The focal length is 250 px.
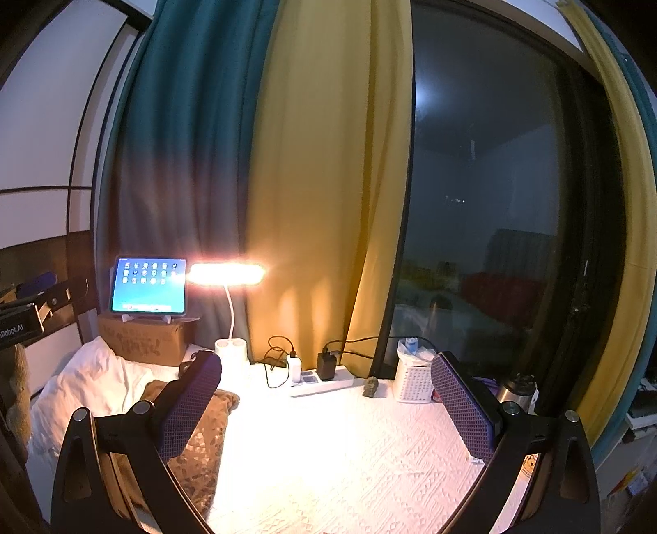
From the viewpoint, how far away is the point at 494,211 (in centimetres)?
60.5

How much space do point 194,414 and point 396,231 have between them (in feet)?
1.579

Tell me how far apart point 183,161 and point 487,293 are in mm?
935

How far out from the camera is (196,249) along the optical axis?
579 mm

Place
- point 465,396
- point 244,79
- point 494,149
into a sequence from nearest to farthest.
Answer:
point 465,396
point 244,79
point 494,149

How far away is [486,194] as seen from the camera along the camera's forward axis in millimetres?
590

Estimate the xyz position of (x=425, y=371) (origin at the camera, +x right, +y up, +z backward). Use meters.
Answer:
(0.237, -0.216, -0.547)

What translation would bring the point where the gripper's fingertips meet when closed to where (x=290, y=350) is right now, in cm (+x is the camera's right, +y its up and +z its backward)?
(-10.1, -15.2, -53.8)

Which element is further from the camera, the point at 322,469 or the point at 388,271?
the point at 388,271

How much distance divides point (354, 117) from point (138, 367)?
0.789 metres

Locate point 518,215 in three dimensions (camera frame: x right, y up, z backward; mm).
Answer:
(595, 202, -600)

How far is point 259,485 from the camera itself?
1.043 ft

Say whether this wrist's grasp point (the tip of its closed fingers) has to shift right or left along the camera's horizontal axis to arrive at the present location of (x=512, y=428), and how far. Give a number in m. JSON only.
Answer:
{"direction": "right", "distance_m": 0.057}

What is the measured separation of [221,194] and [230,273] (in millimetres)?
190

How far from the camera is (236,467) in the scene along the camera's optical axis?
0.347 meters

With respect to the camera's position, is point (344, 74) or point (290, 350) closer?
point (344, 74)

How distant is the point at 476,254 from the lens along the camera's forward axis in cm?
64.9

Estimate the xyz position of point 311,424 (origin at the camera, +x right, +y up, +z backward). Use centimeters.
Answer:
(-3.3, -31.8, -49.6)

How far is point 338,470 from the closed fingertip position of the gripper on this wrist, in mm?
403

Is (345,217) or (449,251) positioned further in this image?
(449,251)

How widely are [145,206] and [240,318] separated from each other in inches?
18.17

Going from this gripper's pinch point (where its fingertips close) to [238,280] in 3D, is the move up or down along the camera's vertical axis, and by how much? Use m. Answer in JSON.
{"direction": "up", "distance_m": 0.037}

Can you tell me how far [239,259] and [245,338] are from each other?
0.238m

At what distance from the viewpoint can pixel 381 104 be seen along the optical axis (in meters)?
0.405

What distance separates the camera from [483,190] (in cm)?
58.6

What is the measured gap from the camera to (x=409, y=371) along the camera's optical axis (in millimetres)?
555

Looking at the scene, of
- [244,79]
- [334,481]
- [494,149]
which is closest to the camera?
[334,481]
